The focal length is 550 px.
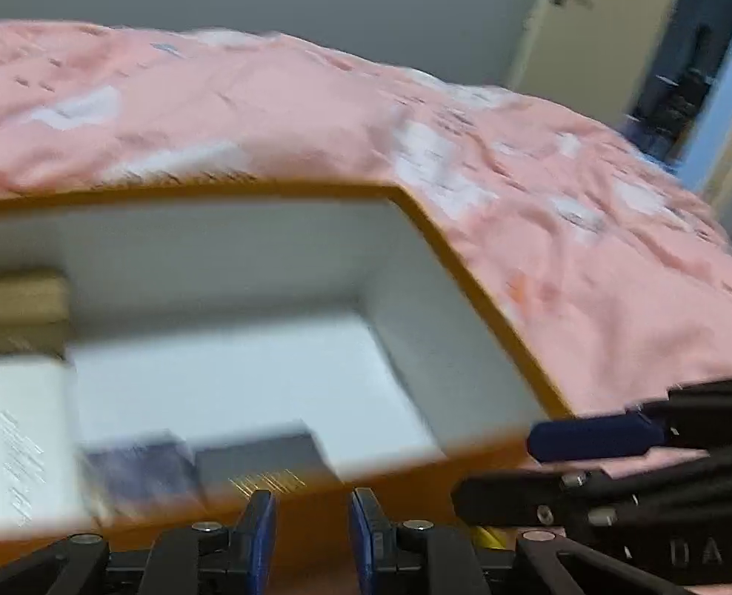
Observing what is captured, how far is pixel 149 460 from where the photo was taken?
27.4cm

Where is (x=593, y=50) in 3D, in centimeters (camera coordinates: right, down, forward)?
(97.2, -107.3, 205.7)

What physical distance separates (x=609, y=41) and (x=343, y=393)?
2.314 m

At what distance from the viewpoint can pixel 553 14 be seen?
1901mm

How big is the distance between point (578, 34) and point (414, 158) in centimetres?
179.1

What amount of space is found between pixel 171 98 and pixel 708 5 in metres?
4.593

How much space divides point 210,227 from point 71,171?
0.207 m

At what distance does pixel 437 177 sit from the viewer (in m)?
0.704

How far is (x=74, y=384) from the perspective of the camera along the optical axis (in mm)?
320

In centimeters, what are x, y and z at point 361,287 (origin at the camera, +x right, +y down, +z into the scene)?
(-0.3, -0.8, 45.5)

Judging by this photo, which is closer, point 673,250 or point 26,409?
point 26,409

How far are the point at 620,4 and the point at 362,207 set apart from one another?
7.324 feet

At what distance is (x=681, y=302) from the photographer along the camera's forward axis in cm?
38.3

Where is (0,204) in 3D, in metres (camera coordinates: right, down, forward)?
(-0.212, -0.062, 0.272)

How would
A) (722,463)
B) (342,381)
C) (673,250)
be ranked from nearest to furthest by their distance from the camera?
(722,463) < (342,381) < (673,250)

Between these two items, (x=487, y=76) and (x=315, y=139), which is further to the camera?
(x=487, y=76)

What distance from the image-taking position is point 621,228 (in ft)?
2.211

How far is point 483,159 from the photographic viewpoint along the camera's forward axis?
0.841 metres

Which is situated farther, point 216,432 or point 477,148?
point 477,148

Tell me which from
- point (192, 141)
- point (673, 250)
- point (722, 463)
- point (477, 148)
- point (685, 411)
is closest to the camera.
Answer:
point (722, 463)

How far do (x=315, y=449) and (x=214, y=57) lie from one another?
53.3 centimetres

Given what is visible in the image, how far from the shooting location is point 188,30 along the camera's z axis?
173.5 centimetres

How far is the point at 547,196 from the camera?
0.606 meters
